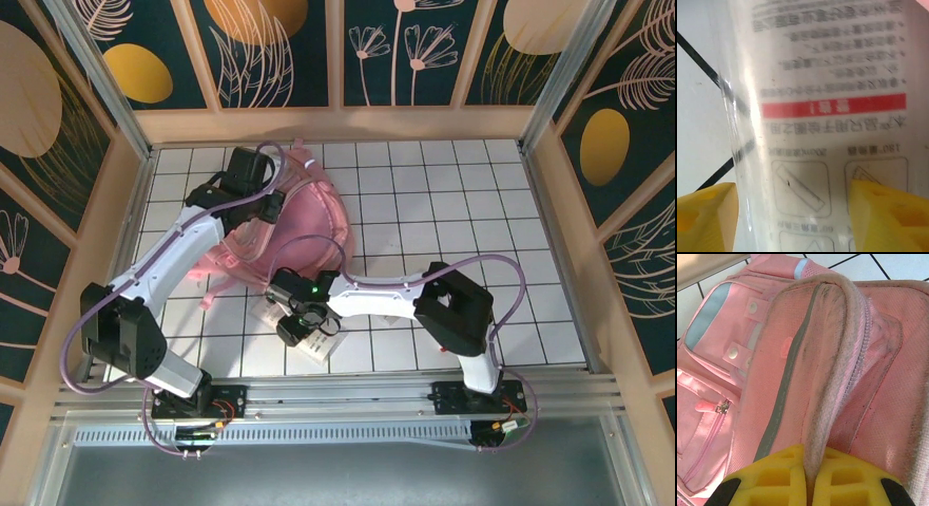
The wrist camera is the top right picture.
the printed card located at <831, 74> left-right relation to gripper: right
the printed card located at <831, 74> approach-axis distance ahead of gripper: 0.010 m
